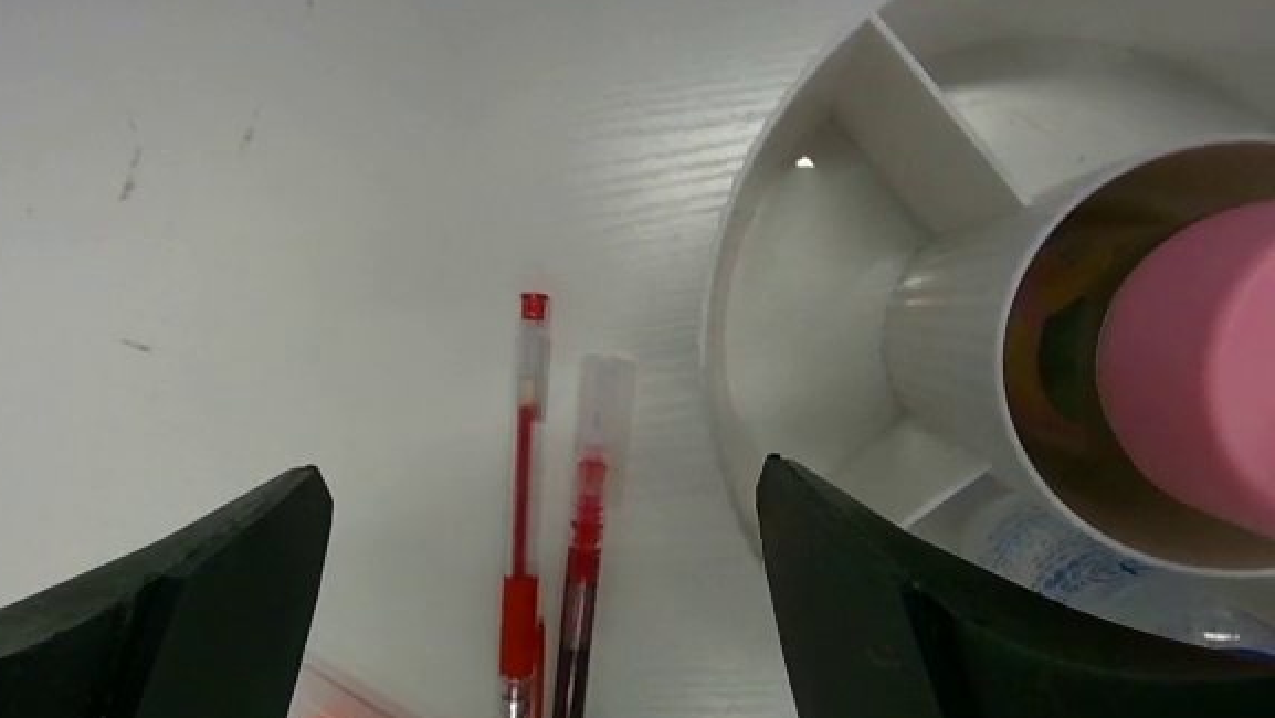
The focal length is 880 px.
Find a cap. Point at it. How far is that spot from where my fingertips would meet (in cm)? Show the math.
Where the fingertips would meet: pixel (541, 482), depth ≈ 14.9 cm
Cap: pixel (1189, 328), depth ≈ 9.6 cm
Forward = object depth - fingertip depth = 9.6 - 14.9 = -5.3 cm
Right of the fingertips ≈ 7.4 cm
Down from the fingertips ≈ -2.4 cm
Straight-line distance = √(forward² + right² + down²) = √((-5.3)² + 7.4² + (-2.4)²) = 9.4 cm
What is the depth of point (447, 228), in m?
0.260
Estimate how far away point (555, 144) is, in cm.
25.3
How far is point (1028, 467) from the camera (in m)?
0.125
